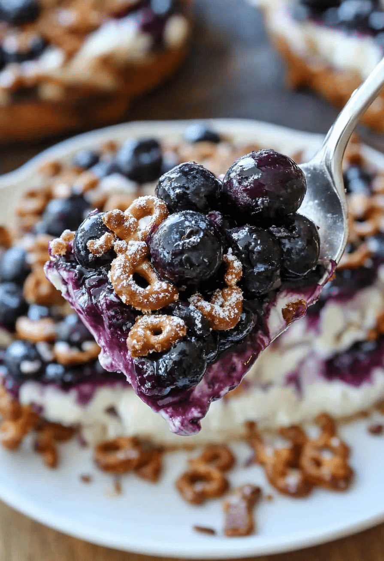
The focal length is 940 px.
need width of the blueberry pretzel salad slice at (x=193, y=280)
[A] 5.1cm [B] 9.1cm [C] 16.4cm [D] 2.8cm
[A] 5.1cm
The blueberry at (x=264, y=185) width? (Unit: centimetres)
1.6cm.
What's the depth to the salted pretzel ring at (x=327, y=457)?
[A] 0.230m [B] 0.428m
[A] 0.230m
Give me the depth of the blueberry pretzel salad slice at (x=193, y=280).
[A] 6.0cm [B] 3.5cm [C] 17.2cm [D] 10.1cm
[C] 17.2cm
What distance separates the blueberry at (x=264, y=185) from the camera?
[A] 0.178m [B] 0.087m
[A] 0.178m
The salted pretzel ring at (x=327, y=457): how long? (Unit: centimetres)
1.8cm.
